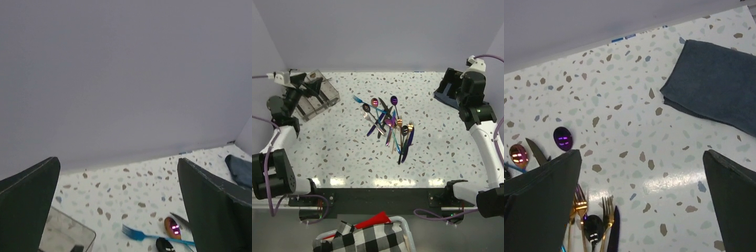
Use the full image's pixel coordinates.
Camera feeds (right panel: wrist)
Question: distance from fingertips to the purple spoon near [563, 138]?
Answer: Estimated at 14.5 inches.

